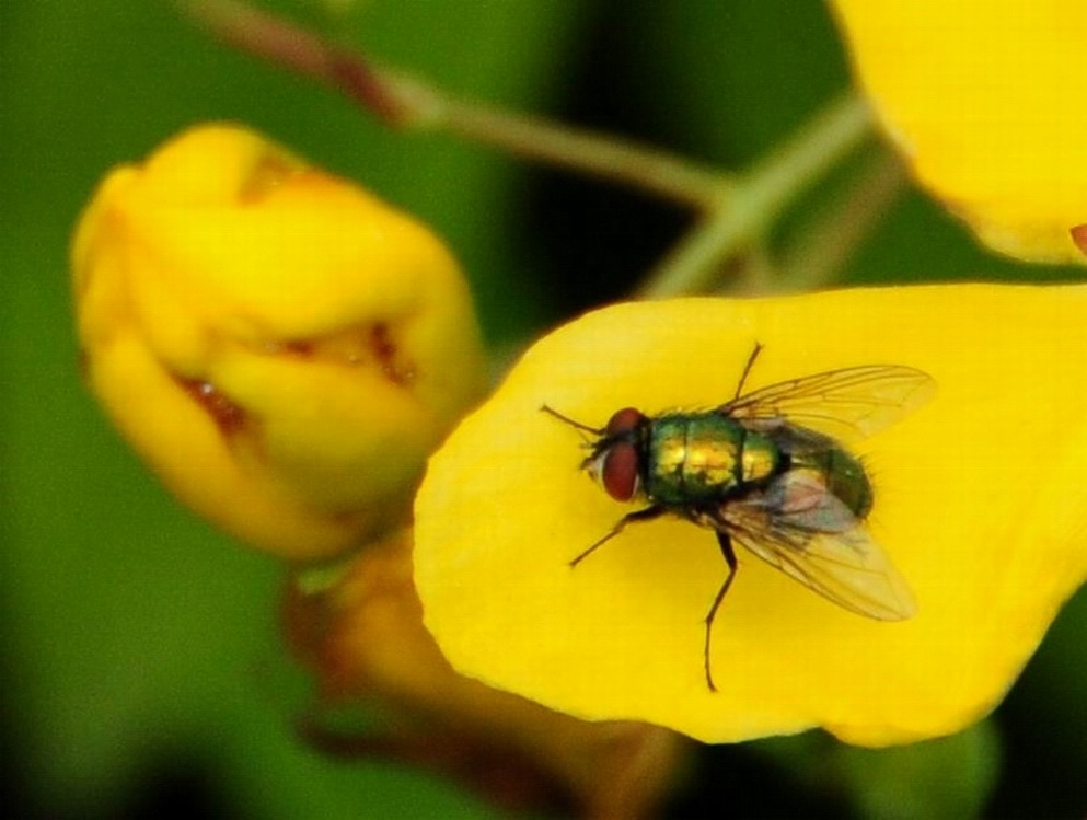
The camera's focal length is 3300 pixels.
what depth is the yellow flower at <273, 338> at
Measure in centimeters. Maybe 10.7 cm.
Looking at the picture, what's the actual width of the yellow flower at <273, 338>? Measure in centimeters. Close to 1.2 cm.
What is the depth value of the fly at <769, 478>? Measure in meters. Its depth is about 0.105 m.
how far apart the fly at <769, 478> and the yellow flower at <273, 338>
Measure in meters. Approximately 0.017 m.
